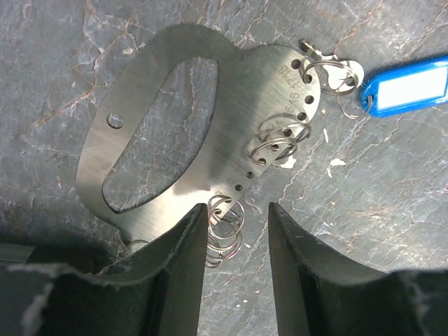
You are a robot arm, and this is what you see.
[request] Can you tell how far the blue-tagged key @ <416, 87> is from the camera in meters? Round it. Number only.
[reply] 0.13
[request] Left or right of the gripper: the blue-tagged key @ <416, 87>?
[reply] right
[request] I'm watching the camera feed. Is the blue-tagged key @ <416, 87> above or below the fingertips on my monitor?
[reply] above
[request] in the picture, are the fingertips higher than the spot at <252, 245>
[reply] yes
